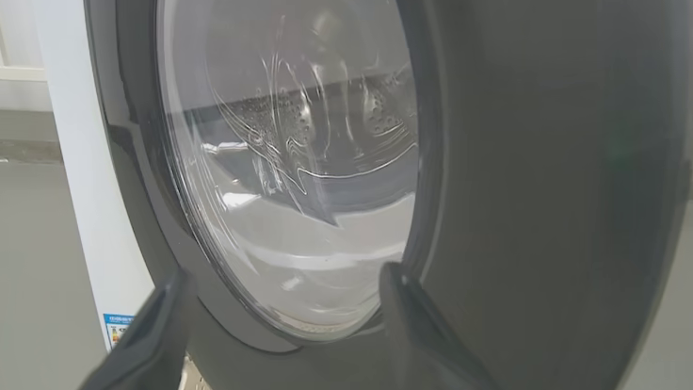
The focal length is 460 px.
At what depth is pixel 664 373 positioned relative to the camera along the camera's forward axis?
813mm

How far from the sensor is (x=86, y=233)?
0.527m

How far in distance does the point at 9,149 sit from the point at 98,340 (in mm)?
817

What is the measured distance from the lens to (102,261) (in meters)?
0.548

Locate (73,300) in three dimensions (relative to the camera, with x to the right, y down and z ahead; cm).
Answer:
(-48.4, 18.8, 78.4)

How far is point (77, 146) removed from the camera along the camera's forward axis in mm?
475

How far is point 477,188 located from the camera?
5.77 inches

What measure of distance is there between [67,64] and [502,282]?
460mm

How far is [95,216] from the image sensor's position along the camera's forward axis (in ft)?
1.696

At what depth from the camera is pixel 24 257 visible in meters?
0.877

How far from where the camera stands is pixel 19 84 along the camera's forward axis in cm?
127.2

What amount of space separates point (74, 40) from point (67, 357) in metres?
0.499

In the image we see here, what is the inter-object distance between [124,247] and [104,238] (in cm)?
2.5

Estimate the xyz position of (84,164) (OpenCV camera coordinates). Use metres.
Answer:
(-0.288, -0.033, 0.486)

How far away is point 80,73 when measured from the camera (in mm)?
440

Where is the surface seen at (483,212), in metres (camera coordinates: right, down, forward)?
(0.041, 0.005, 0.146)
